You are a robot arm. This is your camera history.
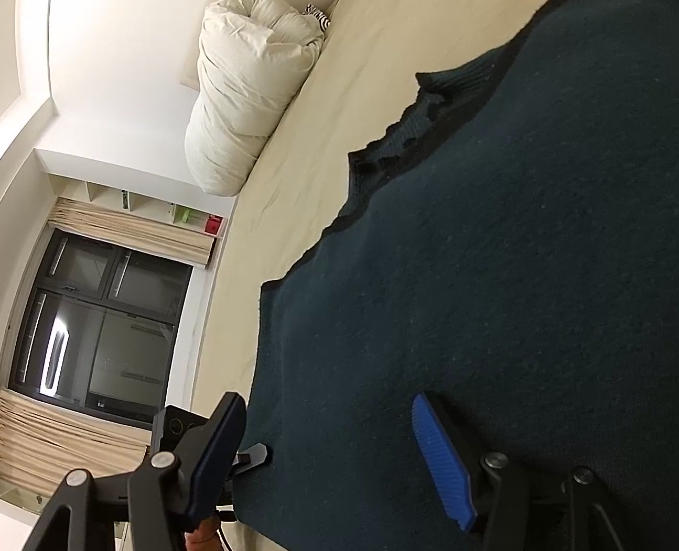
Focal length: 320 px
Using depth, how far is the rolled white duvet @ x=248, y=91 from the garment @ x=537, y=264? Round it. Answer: Somewhere around 115 centimetres.
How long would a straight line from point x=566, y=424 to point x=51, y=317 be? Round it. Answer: That's roughly 315 centimetres.
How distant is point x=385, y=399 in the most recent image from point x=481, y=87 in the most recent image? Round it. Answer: Roughly 18 centimetres in a straight line.
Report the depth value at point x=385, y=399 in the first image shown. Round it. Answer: Somewhere near 15 centimetres.
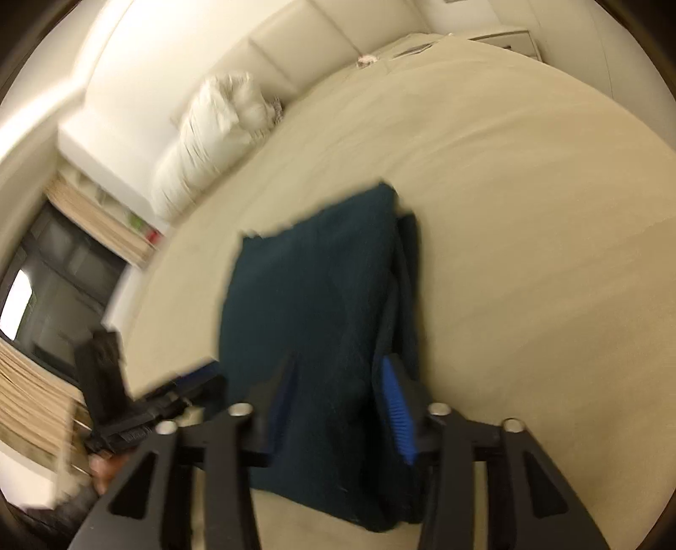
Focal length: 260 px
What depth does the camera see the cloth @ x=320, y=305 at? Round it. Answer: Close to 20 centimetres.
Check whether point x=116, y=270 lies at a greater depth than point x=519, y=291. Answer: yes
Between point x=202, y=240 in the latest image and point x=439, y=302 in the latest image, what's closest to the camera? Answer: Point x=439, y=302 in the latest image is in front.
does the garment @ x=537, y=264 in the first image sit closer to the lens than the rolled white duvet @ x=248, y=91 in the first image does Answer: yes
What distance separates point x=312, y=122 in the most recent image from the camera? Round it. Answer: 68 centimetres, roughly.
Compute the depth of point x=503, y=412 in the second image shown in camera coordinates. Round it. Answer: Estimated at 10 centimetres.
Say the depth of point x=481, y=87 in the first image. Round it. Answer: The camera is 15 centimetres from point x=481, y=87 in the first image.
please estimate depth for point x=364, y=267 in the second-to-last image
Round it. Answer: About 20 centimetres.
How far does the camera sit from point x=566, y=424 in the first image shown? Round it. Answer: Its depth is about 7 centimetres.
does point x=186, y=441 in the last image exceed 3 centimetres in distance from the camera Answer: yes
